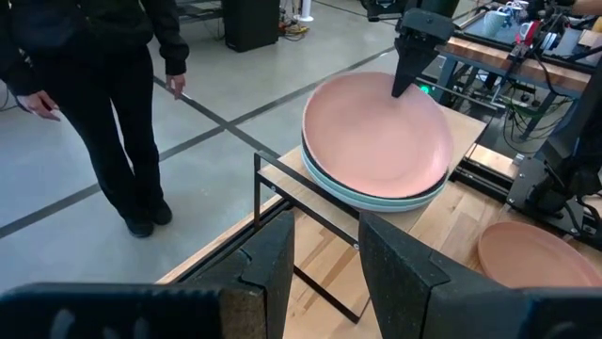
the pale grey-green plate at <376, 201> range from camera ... 342 millimetres
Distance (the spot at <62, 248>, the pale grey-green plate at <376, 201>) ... 1632 millimetres
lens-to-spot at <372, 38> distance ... 4229 millimetres
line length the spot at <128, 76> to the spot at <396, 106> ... 984 millimetres
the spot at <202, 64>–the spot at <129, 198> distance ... 2148 millimetres
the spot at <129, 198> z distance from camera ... 1311 millimetres
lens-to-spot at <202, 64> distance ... 3072 millimetres
